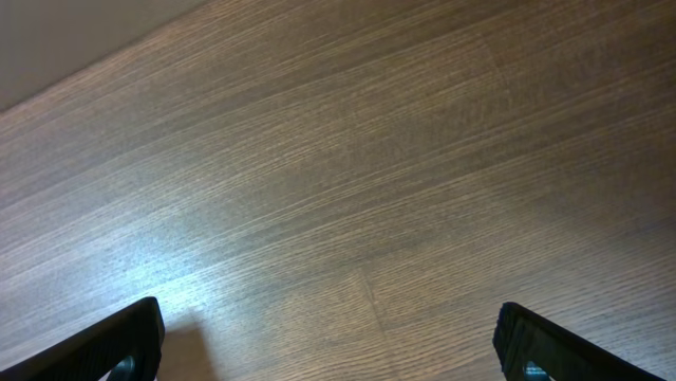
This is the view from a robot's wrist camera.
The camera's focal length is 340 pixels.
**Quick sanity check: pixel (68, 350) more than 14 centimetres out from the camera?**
no

